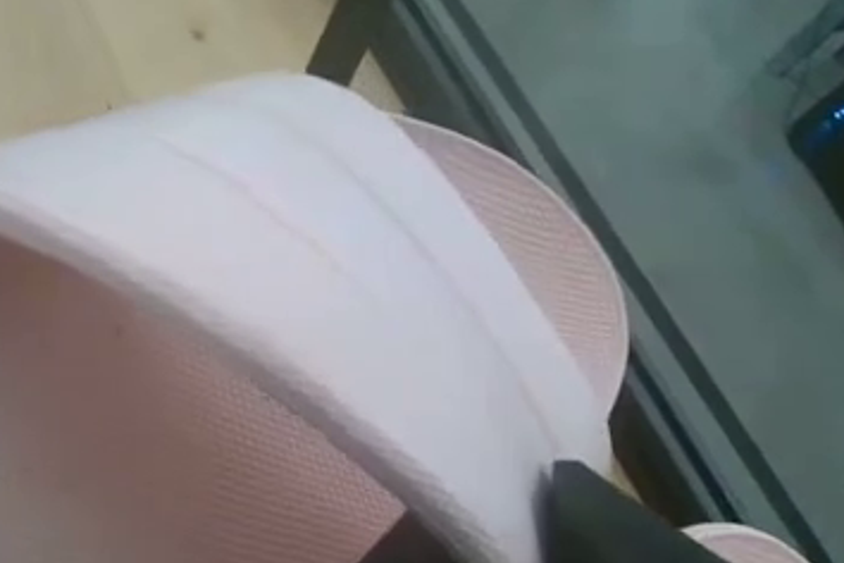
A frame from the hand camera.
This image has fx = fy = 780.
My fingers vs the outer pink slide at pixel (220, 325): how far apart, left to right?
left 3.3cm
